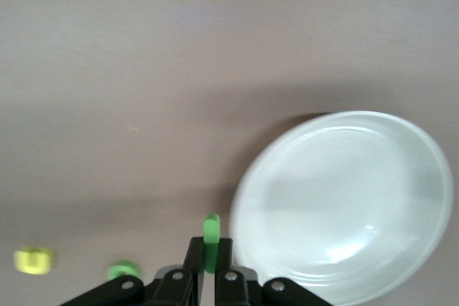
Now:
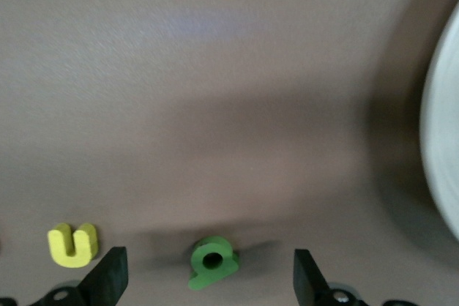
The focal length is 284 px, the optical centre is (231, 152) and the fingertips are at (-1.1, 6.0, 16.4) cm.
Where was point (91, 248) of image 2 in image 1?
[48, 262]
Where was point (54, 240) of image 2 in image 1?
[20, 257]
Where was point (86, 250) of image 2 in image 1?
[43, 263]
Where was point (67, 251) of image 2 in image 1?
[30, 263]
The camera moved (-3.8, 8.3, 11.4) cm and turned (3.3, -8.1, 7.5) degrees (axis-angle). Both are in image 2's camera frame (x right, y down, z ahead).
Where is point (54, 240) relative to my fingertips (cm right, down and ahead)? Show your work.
Match in image 1: (20, 257)
Lens distortion: small
With the camera's turn undone = (20, 257) rotated by (-3.3, 8.1, -7.5) degrees = (87, 289)
Disparity in y = 289 - 240 = 49 px
Pixels from centre = 289 - 152 = 137 px
Depth = (focal length * move down - pixels from centre * move ahead) / disparity = (284 * 8.3 - 137 * 11.4) / 49 = (2357.2 - 1561.8) / 49 = 795.4 / 49 = 16.2 cm
Right of the camera = (x - centre x) * depth / focal length = (54 - 231) * 16.2 / 284 = -10.1 cm
Down from the camera = (y - centre y) * depth / focal length = (240 - 152) * 16.2 / 284 = 5.0 cm
From the fingertips = (right, down, depth) - fingertips = (-10.1, 5.0, 16.2) - (-1.1, 6.0, 16.4) = (-9.0, -1.0, -0.2) cm
If I closed now, would that point be between the fingertips? no
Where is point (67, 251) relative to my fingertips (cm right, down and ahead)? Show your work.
Match in image 1: (30, 263)
Lens distortion: too large to triangulate
Depth: about 15.9 cm
Right of the camera = (x - centre x) * depth / focal length = (67 - 231) * 15.9 / 284 = -9.2 cm
Down from the camera = (y - centre y) * depth / focal length = (251 - 152) * 15.9 / 284 = 5.5 cm
From the fingertips = (right, down, depth) - fingertips = (-9.2, 5.5, 15.9) - (-1.1, 6.0, 16.4) = (-8.1, -0.5, -0.5) cm
If I closed now, would that point be between the fingertips? no
